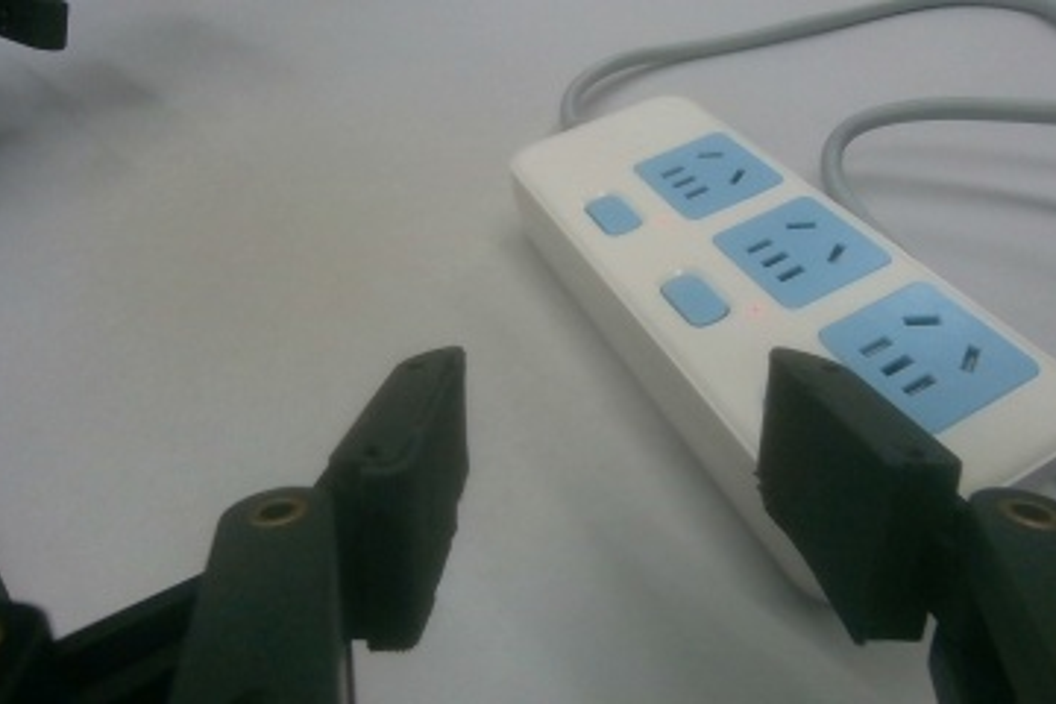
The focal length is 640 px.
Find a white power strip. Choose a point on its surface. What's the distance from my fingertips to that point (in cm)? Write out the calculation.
Where the fingertips would meet: pixel (609, 389), depth ≈ 11.2 cm
White power strip: pixel (717, 265), depth ≈ 16.8 cm
Forward = object depth − fingertip depth = 16.8 − 11.2 = 5.6 cm
Right of the fingertips ≈ 3.3 cm
Down from the fingertips ≈ -2.9 cm
Distance = √(forward² + right² + down²) = √(5.6² + 3.3² + (-2.9)²) = 7.1 cm
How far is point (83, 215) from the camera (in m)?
0.274
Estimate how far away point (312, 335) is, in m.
0.212
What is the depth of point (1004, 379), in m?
0.135
